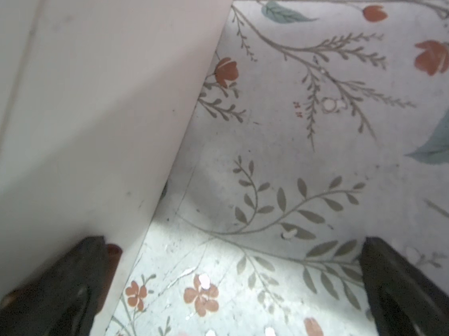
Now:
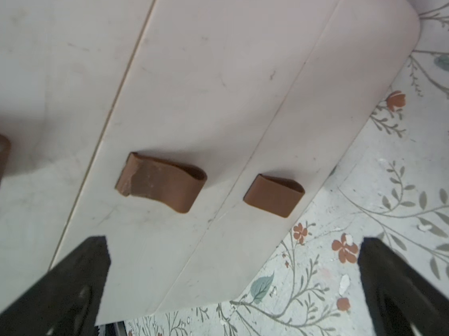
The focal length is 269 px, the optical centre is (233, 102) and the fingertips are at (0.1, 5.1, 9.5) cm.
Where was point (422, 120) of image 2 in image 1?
[261, 93]
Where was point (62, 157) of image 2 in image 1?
out of view
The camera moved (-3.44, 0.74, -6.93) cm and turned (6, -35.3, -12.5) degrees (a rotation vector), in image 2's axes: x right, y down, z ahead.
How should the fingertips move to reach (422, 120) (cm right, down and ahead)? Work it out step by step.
In image 1: (261, 93)
Lens distortion: small
With the camera's turn undone = (261, 93) rotated by (-6, 35.3, 12.5) degrees = (466, 155)
Shift in x = 466 - 422 = 44 px
Pixels from centre = 466 - 233 = 233 px
Depth = (focal length * move right - pixels from centre * move ahead) / shift = (269 * (-3.44) - 233 * (-6.93)) / 44 = (-925.36 - (-1614.69)) / 44 = 689.33 / 44 = 15.7 cm
Right of the camera = (x - centre x) * depth / focal length = (422 - 233) * 15.7 / 269 = 11.0 cm
Down from the camera = (y - centre y) * depth / focal length = (120 - 102) * 15.7 / 269 = 1.1 cm
From the fingertips = (right, down, depth) - fingertips = (11.0, 1.1, 15.7) - (0.1, 5.1, 9.5) = (10.9, -4.0, 6.2) cm
Between the fingers? no
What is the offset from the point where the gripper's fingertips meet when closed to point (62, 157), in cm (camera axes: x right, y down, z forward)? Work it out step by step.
In image 1: out of view, so can't triangulate
Estimated depth ≈ 10.6 cm
Right of the camera = (x - centre x) * depth / focal length = (62 - 233) * 10.6 / 269 = -6.7 cm
Down from the camera = (y - centre y) * depth / focal length = (157 - 102) * 10.6 / 269 = 2.2 cm
From the fingertips = (right, down, depth) - fingertips = (-6.7, 2.2, 10.6) - (0.1, 5.1, 9.5) = (-6.8, -2.9, 1.1) cm
Between the fingers? no
